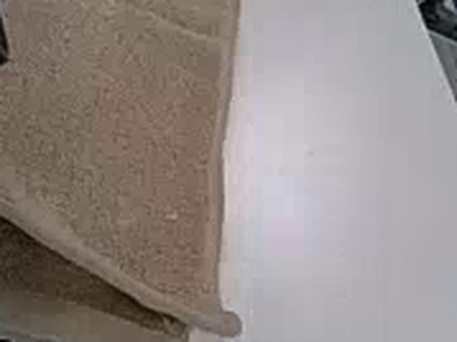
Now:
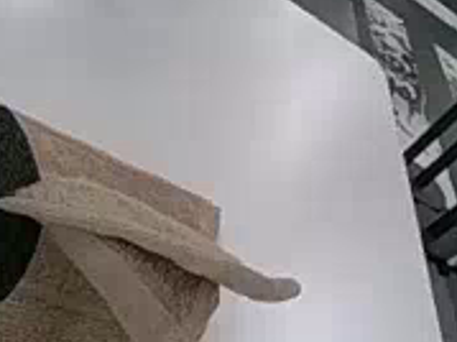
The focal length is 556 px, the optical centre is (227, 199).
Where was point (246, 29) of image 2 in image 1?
out of view
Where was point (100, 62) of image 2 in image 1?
out of view
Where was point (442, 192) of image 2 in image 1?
out of view
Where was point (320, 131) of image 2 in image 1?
out of view
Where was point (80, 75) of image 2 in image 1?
out of view
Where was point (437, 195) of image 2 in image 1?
out of view
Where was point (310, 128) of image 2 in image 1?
out of view
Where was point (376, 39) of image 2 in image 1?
out of view
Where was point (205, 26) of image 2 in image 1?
out of view
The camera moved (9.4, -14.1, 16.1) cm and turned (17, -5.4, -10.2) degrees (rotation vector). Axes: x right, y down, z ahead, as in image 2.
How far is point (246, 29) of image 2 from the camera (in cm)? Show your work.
In image 1: out of view, so can't triangulate
Depth by eye ≈ 63.8 cm
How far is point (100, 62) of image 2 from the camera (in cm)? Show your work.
In image 1: out of view, so can't triangulate
Depth by eye ≈ 44.7 cm
